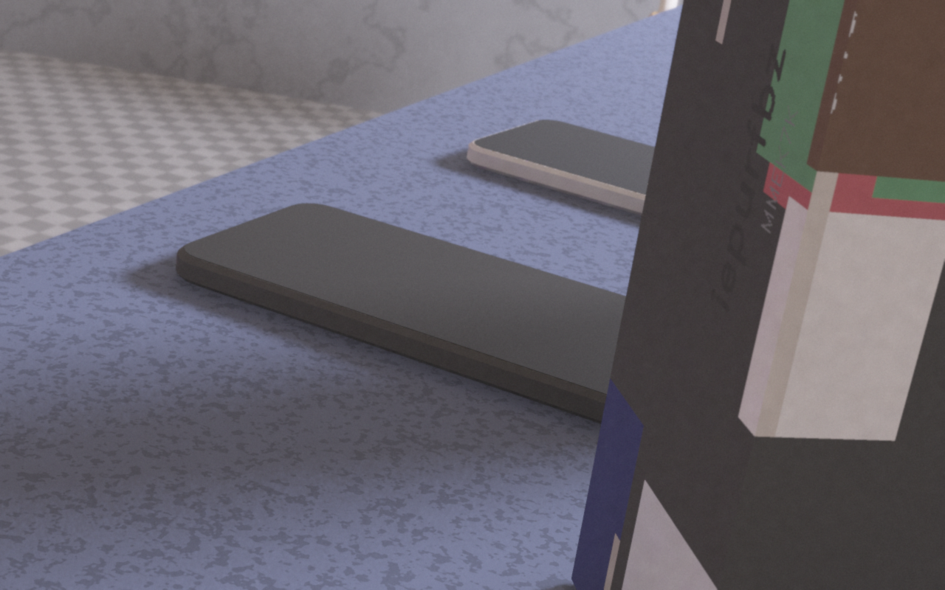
Question: From the camera, how far is the phone @ <421, 301>? I need it in centimeters.
Answer: Its depth is about 40.9 centimeters.

Question: From the camera, how far is the spot at pixel <641, 299>? I need it in centimeters.
Answer: Its depth is about 26.7 centimeters.

Question: From the camera, how far is the spot at pixel <247, 157>? I need it in centimeters.
Answer: Its depth is about 292.5 centimeters.

Question: From the camera, how far is the spot at pixel <21, 117>? I need it in centimeters.
Answer: Its depth is about 295.8 centimeters.

Question: From the camera, how far is the spot at pixel <811, 292>? I need it in centimeters.
Answer: Its depth is about 21.2 centimeters.

Question: From the camera, how far is the spot at pixel <267, 202>? I need it in centimeters.
Answer: Its depth is about 49.9 centimeters.

